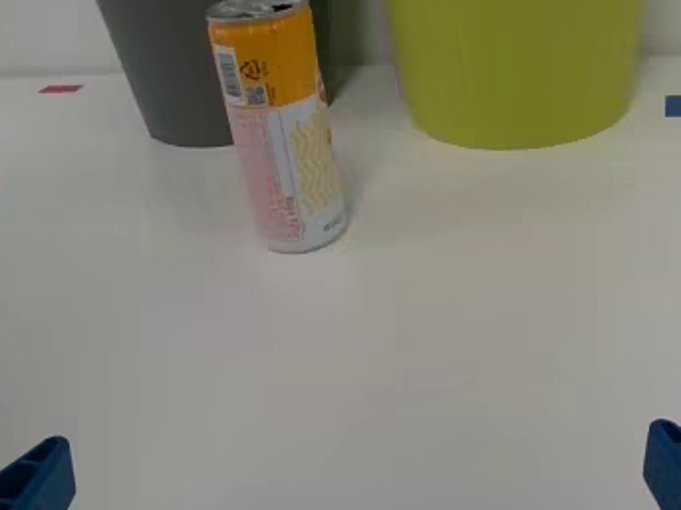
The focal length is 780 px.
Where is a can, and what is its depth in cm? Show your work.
Position in the image: (286, 120)
Edges: (231, 131), (329, 113)
Size in pixels = sqrt((329 - 231)^2 + (131 - 113)^2) = 100 px
Real size: about 5.2 cm
Depth = focal length * real size / size in pixels = 780 * 5.2 / 100 = 40.6 cm
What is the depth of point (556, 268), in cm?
38.7
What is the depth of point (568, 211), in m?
0.433
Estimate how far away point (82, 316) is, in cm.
40.8
